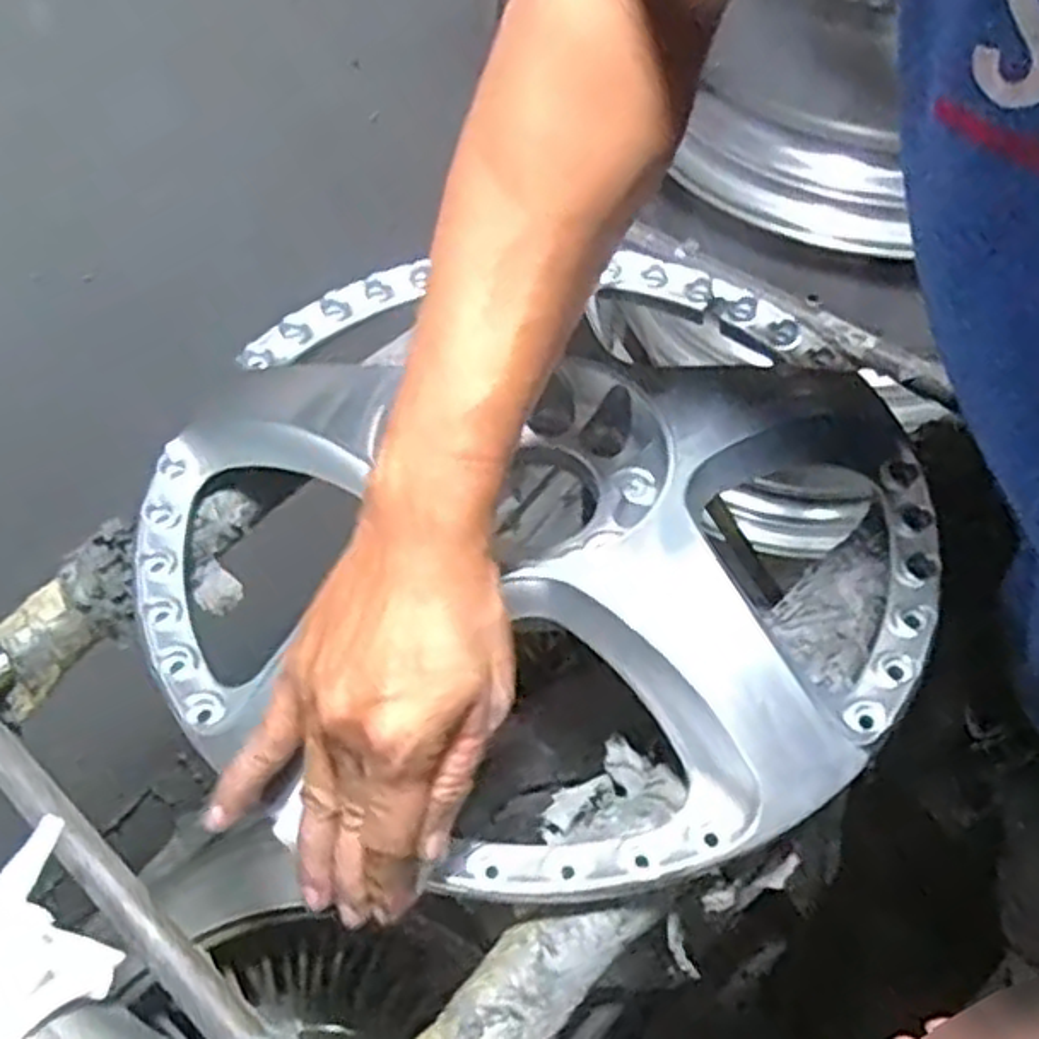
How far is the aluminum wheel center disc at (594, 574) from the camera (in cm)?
51.4
